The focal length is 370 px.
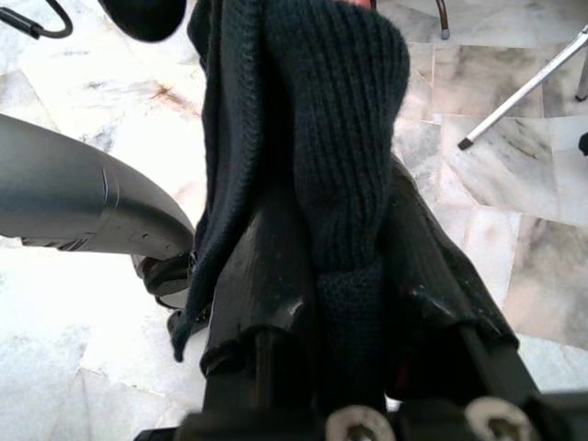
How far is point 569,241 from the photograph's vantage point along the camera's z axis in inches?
36.55

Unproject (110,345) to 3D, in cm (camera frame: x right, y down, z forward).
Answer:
(-40.9, 28.8, 80.9)

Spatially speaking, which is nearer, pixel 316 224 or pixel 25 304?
pixel 316 224

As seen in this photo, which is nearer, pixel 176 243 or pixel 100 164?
pixel 100 164

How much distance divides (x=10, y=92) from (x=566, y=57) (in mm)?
1504

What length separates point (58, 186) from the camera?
264mm

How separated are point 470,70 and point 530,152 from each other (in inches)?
13.33

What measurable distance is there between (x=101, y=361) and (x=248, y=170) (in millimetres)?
896

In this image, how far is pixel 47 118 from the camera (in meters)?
1.05

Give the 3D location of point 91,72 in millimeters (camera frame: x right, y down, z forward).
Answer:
(-633, -441, 1136)

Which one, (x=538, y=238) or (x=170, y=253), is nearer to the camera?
(x=170, y=253)

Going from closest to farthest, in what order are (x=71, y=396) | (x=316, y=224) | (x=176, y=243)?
(x=316, y=224), (x=176, y=243), (x=71, y=396)

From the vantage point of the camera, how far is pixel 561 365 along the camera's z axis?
804 mm

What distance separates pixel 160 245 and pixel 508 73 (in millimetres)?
1245

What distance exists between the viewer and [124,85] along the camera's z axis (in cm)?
111.3

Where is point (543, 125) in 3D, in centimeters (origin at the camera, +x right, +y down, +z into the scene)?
(72.9, -26.4, 108.9)

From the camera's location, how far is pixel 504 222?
3.104 ft

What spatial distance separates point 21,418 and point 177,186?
1.926 ft

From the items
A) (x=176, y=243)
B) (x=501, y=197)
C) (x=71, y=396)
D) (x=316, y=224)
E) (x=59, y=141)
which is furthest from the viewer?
(x=501, y=197)

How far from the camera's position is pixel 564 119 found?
110.2 centimetres

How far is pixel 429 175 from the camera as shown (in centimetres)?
100.6

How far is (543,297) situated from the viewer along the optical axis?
867 mm

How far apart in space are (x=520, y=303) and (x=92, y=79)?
52.29 inches
